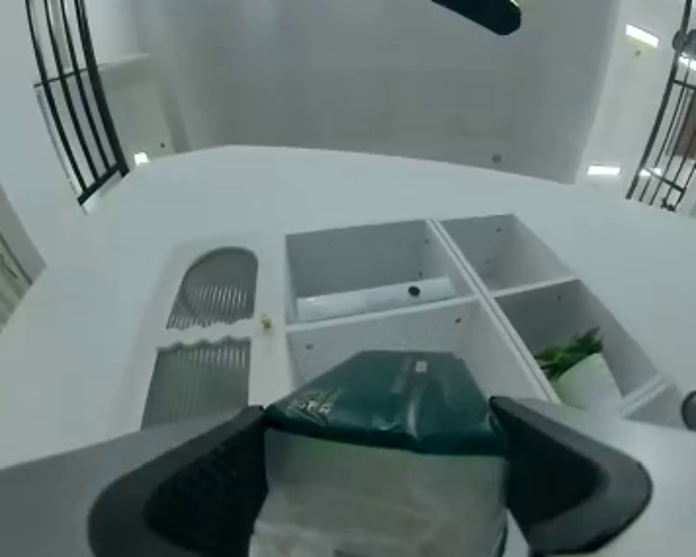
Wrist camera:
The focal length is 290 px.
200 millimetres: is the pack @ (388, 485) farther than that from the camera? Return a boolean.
False

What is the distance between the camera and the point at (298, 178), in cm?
159.9 centimetres

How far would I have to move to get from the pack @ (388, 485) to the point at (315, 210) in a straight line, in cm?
127.7 centimetres

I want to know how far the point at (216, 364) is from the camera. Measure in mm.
468 millimetres

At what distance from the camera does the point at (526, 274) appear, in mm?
764 millimetres

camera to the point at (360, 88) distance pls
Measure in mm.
3001 millimetres

